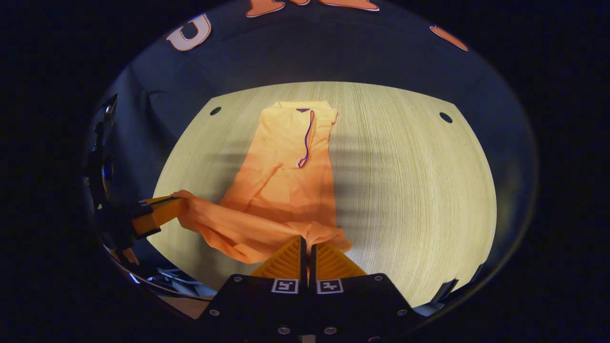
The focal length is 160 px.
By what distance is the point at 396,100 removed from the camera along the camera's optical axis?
0.363 m

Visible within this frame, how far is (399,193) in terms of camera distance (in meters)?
0.243

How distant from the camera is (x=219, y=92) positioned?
0.543 meters

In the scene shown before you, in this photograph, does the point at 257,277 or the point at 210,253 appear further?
the point at 210,253

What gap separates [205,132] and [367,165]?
0.519 meters

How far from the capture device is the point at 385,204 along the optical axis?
239mm

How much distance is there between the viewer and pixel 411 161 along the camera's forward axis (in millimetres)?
266

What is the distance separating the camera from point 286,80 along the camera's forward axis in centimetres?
47.6

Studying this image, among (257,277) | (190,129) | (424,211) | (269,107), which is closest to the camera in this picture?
(257,277)

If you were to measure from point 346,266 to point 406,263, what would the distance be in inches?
7.70

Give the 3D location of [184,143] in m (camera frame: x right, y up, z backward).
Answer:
(-0.464, 0.141, -0.438)

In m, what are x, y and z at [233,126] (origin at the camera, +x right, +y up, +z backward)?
(-0.219, 0.171, -0.407)

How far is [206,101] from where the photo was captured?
1.878 feet

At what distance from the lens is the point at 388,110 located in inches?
13.51

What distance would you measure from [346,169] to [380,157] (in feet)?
0.254

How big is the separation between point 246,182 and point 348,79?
504 mm

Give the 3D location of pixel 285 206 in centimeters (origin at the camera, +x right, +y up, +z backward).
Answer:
(-3.5, -6.0, -25.6)

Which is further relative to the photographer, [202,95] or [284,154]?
[202,95]

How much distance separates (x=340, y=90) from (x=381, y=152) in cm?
29.0

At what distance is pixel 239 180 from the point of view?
289 mm

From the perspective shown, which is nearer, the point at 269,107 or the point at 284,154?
the point at 284,154

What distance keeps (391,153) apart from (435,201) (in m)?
0.149

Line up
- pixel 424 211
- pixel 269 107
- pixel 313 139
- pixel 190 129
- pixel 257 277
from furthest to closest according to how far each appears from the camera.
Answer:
pixel 190 129, pixel 269 107, pixel 313 139, pixel 424 211, pixel 257 277
